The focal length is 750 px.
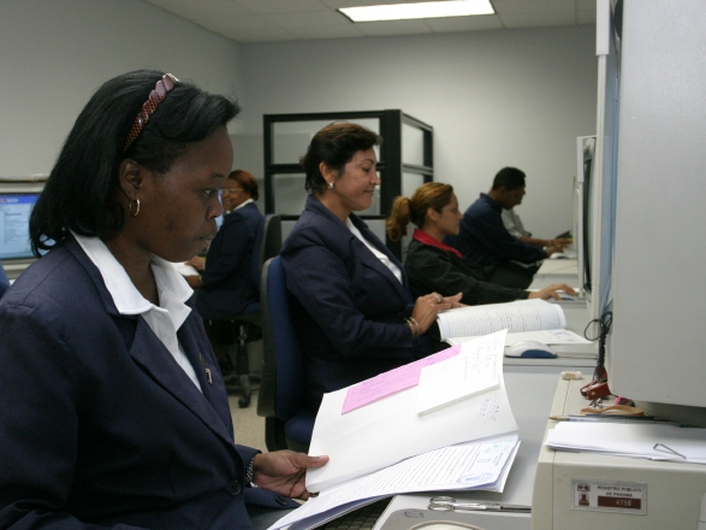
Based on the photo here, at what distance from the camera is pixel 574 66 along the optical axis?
6.36m

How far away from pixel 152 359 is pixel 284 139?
417 cm

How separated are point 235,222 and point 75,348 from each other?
9.73 ft

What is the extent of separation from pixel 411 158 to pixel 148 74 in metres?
5.41

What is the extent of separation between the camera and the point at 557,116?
6415mm

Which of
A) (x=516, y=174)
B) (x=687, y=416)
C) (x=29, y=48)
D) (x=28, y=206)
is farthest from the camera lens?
(x=516, y=174)

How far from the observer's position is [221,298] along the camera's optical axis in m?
3.70

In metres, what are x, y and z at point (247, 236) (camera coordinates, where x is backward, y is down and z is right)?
(-3.71, -0.14, -0.52)

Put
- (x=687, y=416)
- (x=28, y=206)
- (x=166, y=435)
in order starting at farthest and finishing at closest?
(x=28, y=206)
(x=166, y=435)
(x=687, y=416)

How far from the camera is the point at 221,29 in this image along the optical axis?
6.26 m

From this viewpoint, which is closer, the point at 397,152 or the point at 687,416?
the point at 687,416

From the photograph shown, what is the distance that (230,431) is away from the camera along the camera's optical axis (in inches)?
40.7

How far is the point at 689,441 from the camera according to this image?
25.8 inches

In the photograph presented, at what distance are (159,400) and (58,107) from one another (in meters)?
3.94

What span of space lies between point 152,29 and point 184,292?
4751mm

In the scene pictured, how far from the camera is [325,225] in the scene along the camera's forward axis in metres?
1.93

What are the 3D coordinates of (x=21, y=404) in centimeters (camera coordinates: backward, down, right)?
(-75, 14, -33)

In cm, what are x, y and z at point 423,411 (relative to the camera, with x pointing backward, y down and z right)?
(-91, 18, 9)

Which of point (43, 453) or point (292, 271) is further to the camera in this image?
point (292, 271)

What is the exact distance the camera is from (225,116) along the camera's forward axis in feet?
3.28

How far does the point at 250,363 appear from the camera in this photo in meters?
4.18

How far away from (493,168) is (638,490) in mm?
6134

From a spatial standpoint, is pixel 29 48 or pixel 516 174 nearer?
pixel 29 48
